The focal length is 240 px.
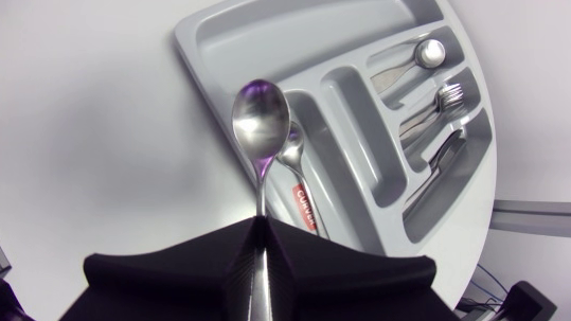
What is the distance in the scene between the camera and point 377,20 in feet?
0.864

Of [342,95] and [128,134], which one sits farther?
[342,95]

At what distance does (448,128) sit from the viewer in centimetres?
26.6

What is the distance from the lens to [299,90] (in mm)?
172

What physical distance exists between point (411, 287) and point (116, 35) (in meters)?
0.254

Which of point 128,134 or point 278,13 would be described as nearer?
point 128,134

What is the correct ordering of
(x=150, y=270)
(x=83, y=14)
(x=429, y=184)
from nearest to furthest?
(x=150, y=270), (x=83, y=14), (x=429, y=184)

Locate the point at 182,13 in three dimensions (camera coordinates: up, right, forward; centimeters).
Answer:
(13.8, -9.2, 17.9)

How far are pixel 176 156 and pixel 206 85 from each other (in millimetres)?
61

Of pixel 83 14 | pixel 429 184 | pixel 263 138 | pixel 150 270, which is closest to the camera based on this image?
pixel 150 270

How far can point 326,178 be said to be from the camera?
0.209 metres

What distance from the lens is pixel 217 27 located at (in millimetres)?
171

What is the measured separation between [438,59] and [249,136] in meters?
0.325

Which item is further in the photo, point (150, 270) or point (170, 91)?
point (170, 91)

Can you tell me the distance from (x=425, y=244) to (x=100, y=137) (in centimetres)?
32.2

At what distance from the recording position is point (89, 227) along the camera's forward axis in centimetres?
14.4

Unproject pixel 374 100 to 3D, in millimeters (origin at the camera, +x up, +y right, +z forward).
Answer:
(51, 76, 190)

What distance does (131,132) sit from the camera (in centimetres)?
16.2

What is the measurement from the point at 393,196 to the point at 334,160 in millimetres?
69

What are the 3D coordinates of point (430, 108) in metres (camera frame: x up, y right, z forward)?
(0.069, 0.199, 0.280)

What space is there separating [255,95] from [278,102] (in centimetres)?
1.0

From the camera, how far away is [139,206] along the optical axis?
16.2 cm

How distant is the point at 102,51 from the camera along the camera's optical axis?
0.151 meters
